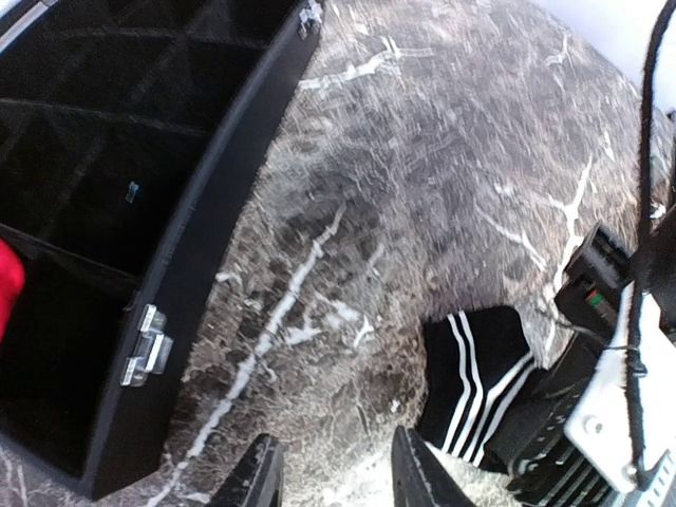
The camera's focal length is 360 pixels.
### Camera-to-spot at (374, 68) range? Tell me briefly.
Approximately 0.296 metres.

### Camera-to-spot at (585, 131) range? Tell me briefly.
Approximately 0.314 metres.

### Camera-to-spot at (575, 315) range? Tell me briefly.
Approximately 0.137 metres.

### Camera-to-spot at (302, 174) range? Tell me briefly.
Approximately 0.240 metres.

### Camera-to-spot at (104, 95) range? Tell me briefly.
Approximately 0.212 metres.

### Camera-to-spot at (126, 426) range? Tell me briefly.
Approximately 0.116 metres.

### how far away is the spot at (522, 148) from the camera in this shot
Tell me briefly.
That's 0.282 metres.

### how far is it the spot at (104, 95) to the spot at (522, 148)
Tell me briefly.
About 0.344 metres.

